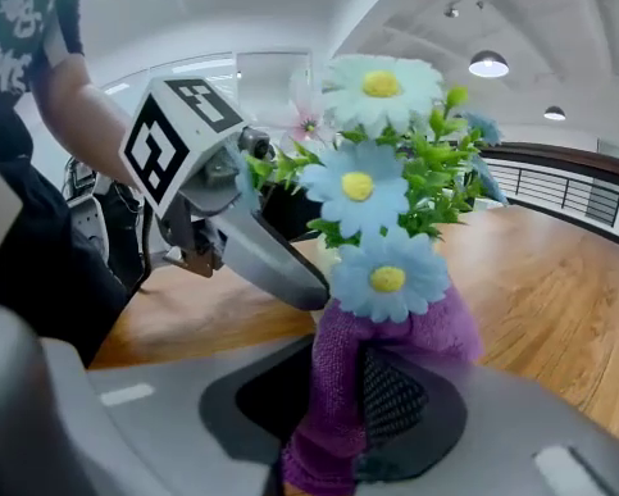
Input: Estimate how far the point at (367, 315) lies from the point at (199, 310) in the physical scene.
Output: 19.7 cm
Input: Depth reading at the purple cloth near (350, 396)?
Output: Roughly 8.5 cm from the viewpoint.
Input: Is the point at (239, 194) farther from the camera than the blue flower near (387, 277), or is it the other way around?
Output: Looks like the point at (239, 194).
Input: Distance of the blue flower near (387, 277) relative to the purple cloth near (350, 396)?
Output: Straight line: 6.5 cm.
